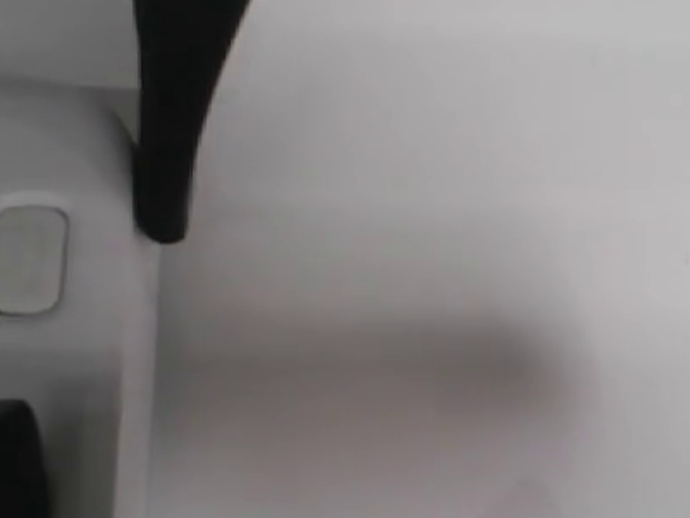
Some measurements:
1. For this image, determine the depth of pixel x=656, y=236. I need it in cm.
It's about 15.9 centimeters away.
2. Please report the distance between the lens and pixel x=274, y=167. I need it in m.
Around 0.159 meters.
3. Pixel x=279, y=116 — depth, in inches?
Maybe 6.4 inches.
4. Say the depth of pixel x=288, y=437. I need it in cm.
I'd estimate 14.8 centimeters.
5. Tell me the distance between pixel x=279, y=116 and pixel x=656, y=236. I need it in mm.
Somewhere around 75 millimeters.
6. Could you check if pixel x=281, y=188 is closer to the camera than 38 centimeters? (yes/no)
Yes.
